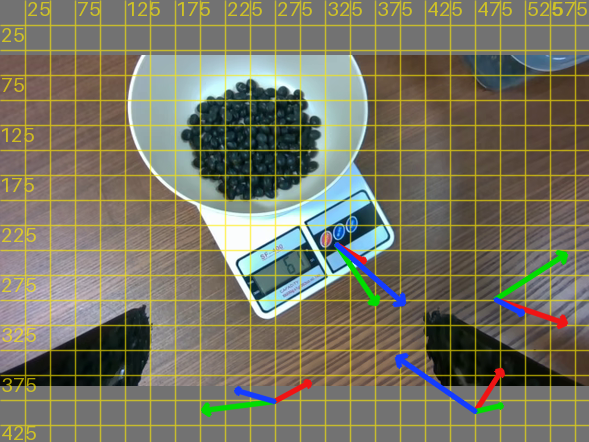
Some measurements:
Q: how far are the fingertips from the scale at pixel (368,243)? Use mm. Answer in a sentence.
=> The separation between the fingertips and the scale at pixel (368,243) measures 206 millimetres.
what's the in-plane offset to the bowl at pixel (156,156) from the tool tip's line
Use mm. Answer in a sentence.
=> For a straight-on approach to the bowl at pixel (156,156), shift the end effector 100 millimetres to the left and 19 millimetres up.
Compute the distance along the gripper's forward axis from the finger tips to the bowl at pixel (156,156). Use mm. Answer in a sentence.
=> Along the gripper's pointing direction, the bowl at pixel (156,156) lies ahead of the fingertips by 143 millimetres.
